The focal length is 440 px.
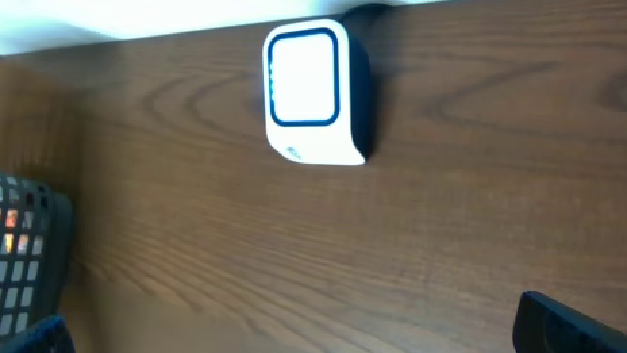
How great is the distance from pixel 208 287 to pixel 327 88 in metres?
0.27

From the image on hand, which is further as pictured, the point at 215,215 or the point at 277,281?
the point at 215,215

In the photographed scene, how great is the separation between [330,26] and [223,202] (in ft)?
0.79

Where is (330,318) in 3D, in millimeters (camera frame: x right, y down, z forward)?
(15, 137, 425)

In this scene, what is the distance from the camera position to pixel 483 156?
1.274 ft

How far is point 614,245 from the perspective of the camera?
1.098 ft

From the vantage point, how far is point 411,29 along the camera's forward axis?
0.44m

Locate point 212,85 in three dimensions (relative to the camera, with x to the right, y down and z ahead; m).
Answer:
(-0.130, -0.116, 0.557)

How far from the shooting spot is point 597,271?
33.6cm

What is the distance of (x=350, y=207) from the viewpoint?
1.432 feet

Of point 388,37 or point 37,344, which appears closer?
point 37,344

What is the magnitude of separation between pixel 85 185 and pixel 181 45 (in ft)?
0.86

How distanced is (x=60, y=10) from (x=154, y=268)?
386 mm

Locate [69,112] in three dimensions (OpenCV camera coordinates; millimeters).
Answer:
(-411, -107, 707)

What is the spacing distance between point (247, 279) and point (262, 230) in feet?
0.18

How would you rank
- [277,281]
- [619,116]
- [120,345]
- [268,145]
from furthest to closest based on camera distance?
[120,345] → [268,145] → [277,281] → [619,116]

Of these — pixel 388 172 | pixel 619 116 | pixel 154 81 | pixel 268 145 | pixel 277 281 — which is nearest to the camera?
pixel 619 116

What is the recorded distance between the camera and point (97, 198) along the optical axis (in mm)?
629

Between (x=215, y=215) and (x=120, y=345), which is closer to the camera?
(x=215, y=215)

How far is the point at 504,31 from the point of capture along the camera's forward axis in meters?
0.40

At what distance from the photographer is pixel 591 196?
0.35 metres

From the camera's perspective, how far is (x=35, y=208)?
591mm

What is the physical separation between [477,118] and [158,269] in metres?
0.41
